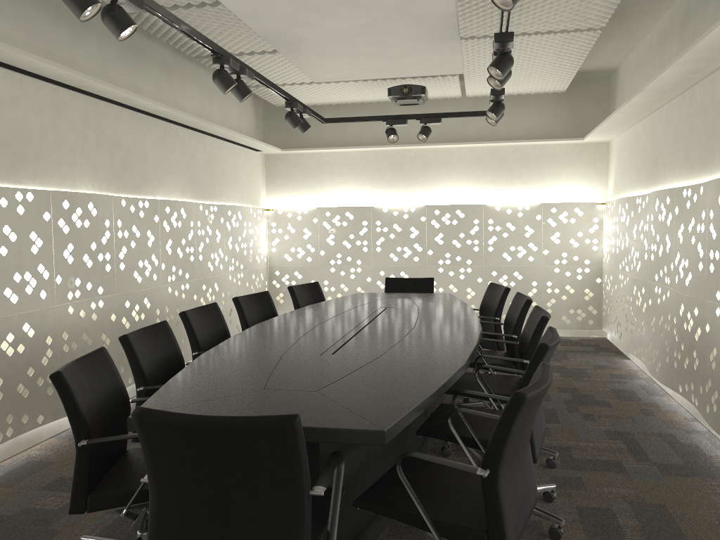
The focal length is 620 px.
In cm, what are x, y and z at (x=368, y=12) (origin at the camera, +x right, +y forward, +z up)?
(4, 283, 117)

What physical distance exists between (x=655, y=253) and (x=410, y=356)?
107 inches

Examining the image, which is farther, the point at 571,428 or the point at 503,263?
the point at 503,263

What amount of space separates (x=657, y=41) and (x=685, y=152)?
1.17m

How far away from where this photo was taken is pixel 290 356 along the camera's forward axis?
2.56 meters

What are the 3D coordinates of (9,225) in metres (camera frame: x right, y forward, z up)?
(-1.80, 3.20, 0.23)

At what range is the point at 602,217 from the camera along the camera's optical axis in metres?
6.31

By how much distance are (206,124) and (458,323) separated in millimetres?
2819

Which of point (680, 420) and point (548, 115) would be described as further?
point (548, 115)

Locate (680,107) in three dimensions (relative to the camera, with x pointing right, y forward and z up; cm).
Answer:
(210, 408, 106)

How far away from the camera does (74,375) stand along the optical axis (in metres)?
2.00

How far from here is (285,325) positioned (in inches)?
133

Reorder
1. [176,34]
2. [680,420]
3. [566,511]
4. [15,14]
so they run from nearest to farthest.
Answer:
[566,511]
[15,14]
[680,420]
[176,34]

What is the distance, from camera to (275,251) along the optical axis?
23.0ft

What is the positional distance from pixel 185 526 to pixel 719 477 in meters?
2.54

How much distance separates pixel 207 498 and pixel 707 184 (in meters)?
3.12

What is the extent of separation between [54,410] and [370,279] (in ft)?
13.0

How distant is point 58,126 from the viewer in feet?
12.0

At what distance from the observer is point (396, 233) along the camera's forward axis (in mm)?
6727

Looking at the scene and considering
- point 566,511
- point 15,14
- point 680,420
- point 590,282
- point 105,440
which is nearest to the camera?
point 105,440

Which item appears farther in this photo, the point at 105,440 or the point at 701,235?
the point at 701,235

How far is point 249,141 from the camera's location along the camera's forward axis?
19.8ft

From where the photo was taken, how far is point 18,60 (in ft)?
10.1
